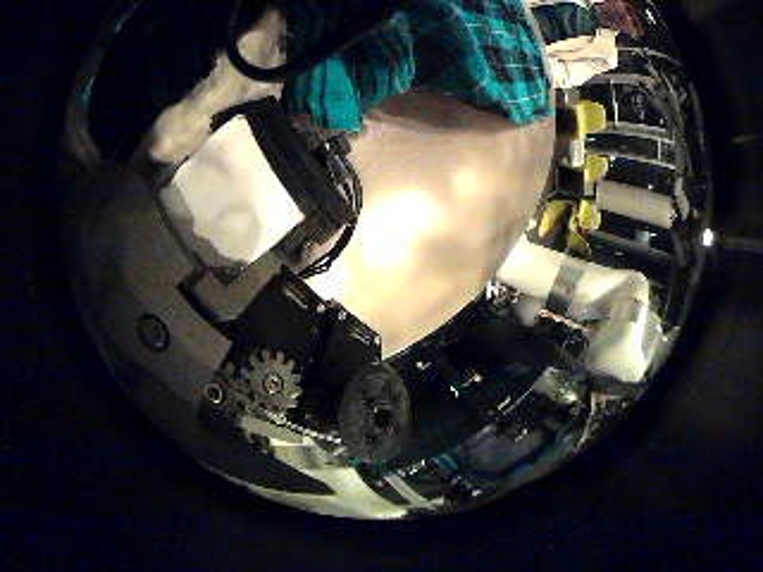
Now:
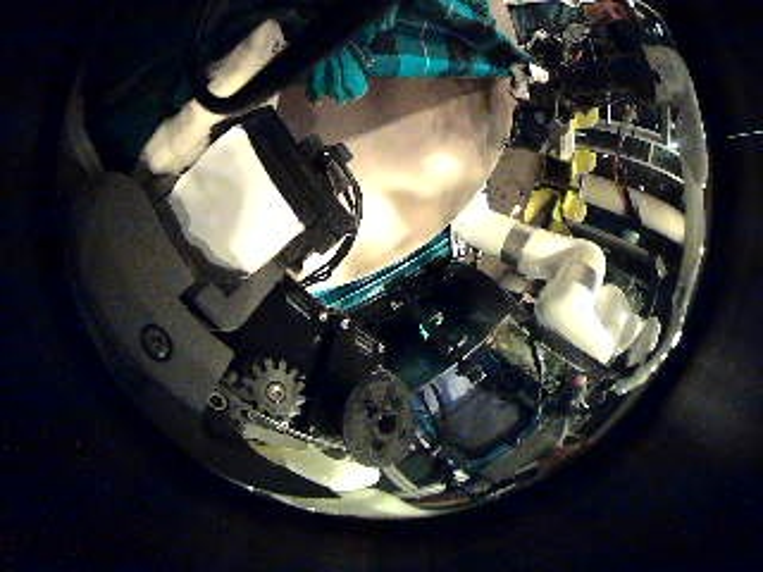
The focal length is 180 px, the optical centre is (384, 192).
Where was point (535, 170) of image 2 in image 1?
[548, 181]
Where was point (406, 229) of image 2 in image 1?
[447, 295]
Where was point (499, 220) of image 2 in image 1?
[546, 257]
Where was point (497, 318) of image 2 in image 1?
[540, 366]
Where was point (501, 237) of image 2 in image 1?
[550, 277]
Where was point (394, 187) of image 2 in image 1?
[435, 243]
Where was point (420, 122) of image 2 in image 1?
[469, 142]
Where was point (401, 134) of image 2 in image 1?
[446, 162]
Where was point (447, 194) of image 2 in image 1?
[496, 238]
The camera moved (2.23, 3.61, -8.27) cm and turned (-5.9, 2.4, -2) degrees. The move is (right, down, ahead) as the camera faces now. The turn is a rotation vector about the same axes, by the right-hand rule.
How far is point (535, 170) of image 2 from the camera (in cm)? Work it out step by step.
Same point in image 1: (548, 181)
Lens distortion: too large to triangulate
Depth ≈ 202.1 cm
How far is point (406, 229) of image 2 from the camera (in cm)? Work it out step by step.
Same point in image 1: (447, 295)
Lens distortion: too large to triangulate
Depth ≈ 26.2 cm
